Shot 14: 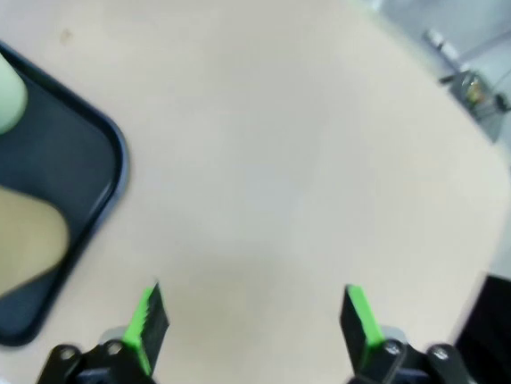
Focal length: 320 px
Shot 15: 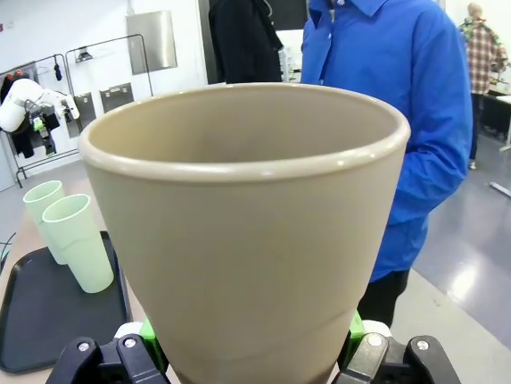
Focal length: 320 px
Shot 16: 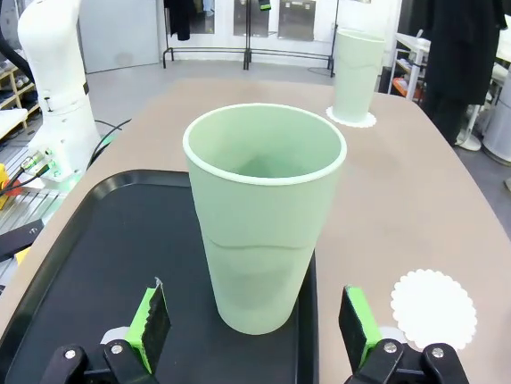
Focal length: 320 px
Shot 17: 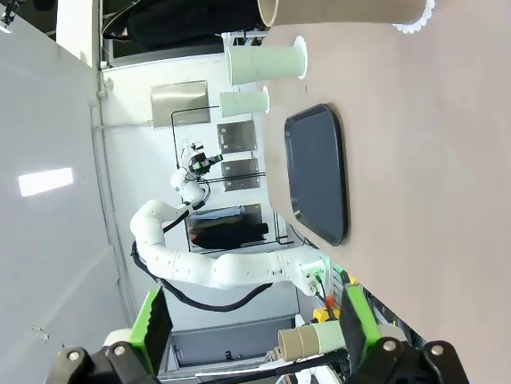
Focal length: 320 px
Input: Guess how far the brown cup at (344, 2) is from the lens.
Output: About 246 mm
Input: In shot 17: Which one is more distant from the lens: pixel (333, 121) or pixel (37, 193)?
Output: Pixel (37, 193)
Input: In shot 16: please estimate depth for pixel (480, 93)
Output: About 1538 mm
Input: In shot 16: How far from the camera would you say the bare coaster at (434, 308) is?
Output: About 260 mm
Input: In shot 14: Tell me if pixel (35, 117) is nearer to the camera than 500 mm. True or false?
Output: True
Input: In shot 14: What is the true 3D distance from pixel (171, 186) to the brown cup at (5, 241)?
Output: About 164 mm
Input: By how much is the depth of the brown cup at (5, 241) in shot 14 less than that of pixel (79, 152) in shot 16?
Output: 475 mm
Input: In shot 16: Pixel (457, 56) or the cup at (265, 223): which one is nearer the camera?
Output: The cup at (265, 223)
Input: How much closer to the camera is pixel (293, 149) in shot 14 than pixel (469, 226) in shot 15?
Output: 1744 mm
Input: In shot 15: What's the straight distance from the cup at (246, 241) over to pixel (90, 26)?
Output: About 4298 mm
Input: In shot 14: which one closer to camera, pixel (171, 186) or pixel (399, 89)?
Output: Pixel (171, 186)
